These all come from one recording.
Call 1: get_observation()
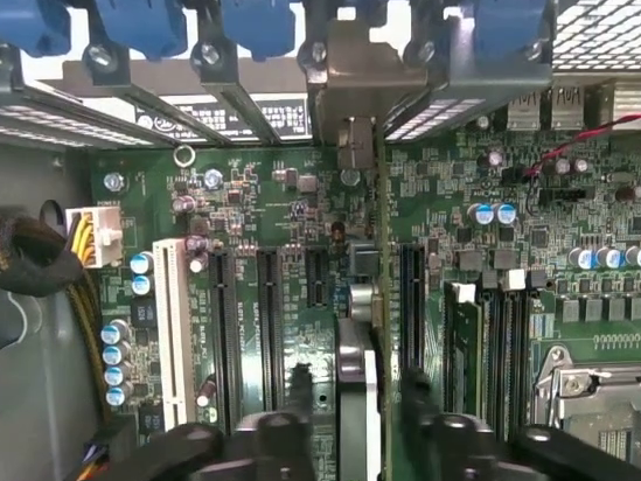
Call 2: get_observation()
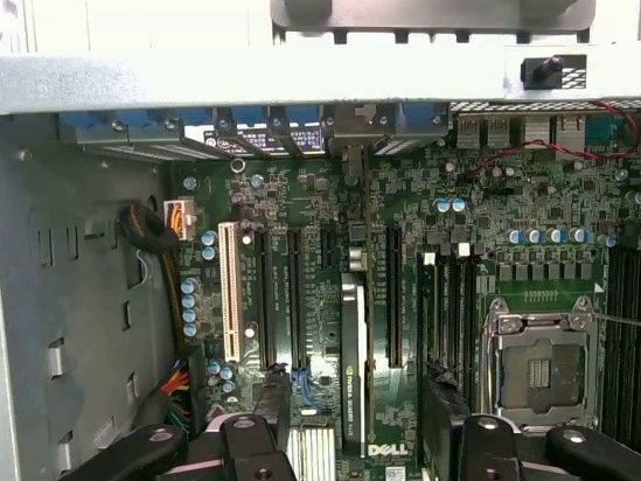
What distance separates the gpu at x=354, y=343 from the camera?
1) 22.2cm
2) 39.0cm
1
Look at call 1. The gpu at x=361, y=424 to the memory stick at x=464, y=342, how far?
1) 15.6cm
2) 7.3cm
2
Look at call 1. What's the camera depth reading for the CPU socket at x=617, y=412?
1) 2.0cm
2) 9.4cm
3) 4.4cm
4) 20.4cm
4
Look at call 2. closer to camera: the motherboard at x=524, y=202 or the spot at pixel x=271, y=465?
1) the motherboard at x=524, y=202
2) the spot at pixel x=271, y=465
2
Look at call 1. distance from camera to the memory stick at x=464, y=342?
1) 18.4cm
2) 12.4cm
1
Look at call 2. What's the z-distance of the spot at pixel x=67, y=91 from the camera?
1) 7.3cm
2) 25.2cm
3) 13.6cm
3
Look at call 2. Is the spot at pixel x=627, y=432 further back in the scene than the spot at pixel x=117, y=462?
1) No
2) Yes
2
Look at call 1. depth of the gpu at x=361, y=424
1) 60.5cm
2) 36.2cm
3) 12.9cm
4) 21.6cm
3
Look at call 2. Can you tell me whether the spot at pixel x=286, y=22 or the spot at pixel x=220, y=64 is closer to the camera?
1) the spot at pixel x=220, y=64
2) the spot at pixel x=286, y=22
1
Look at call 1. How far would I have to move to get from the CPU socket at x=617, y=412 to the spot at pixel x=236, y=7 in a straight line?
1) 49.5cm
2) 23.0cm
2
